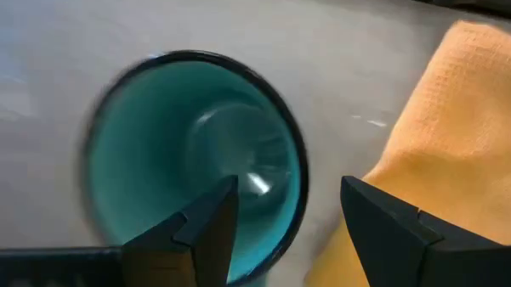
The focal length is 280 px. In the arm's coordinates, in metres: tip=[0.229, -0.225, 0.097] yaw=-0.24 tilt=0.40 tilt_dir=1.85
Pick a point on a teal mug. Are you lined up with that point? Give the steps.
Teal mug: at (195, 158)
Going straight down, the gripper lands at: (300, 183)
Offset right in the picture: about -0.084 m
Offset up in the picture: about 0.004 m
Picture right, in the arm's axes = (cos(yaw), sin(yaw)) = (cos(-0.24), sin(-0.24)) = (0.971, -0.238)
Picture up, in the arm's axes = (-sin(yaw), cos(yaw)) = (0.238, 0.971)
Move = offset right * picture right + offset up * picture up = -0.084 * (0.971, -0.238) + 0.004 * (0.238, 0.971) = (-0.081, 0.024) m
New position = tip + move = (0.229, -0.225) + (-0.081, 0.024) = (0.148, -0.201) m
Length of the move = sqrt((-0.081)^2 + 0.024^2) = 0.084 m
Lined up (within 0.02 m)? 0.084 >= 0.02, so no
